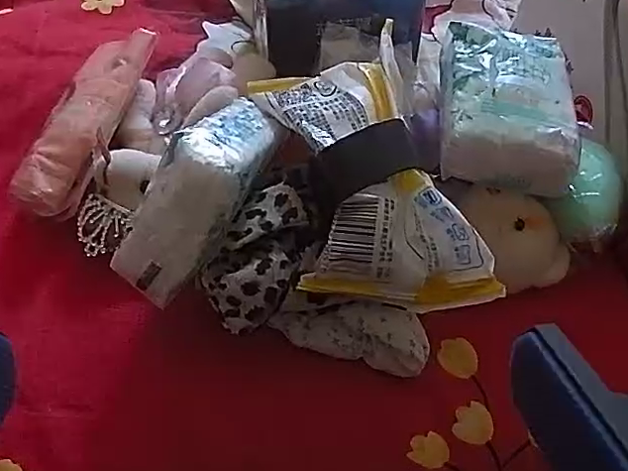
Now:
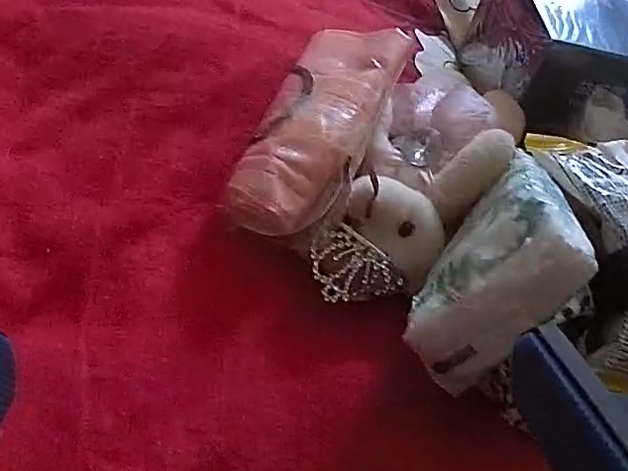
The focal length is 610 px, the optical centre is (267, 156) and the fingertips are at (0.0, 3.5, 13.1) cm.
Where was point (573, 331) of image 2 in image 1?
[299, 244]
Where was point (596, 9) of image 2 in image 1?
out of view
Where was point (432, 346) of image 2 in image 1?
[128, 269]
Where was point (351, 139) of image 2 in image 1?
[94, 126]
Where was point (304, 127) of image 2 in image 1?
[60, 126]
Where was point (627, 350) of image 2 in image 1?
[337, 250]
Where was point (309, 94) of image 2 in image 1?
[70, 100]
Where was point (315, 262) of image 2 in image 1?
[80, 227]
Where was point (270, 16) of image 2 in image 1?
[63, 46]
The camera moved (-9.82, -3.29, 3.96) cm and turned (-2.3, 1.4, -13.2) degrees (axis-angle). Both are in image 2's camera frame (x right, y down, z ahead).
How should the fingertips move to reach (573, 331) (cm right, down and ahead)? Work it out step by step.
Match in image 1: (299, 244)
Lens distortion: too large to triangulate
Depth ≈ 16.5 cm
Right of the camera ≈ 9.4 cm
Down from the camera ≈ 5.4 cm
Offset = (right, down, depth) − fingertips = (9.4, 5.4, 16.5) − (0.0, 3.5, 13.1) = (9.4, 1.9, 3.4) cm
Between the fingers? no
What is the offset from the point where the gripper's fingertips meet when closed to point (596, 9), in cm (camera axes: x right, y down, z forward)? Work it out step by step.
Match in image 1: out of view, so can't triangulate
Depth ≈ 23.2 cm
Right of the camera ≈ 14.3 cm
Down from the camera ≈ -6.4 cm
Offset = (right, down, depth) − fingertips = (14.3, -6.4, 23.2) − (0.0, 3.5, 13.1) = (14.3, -9.9, 10.1) cm
Between the fingers? no
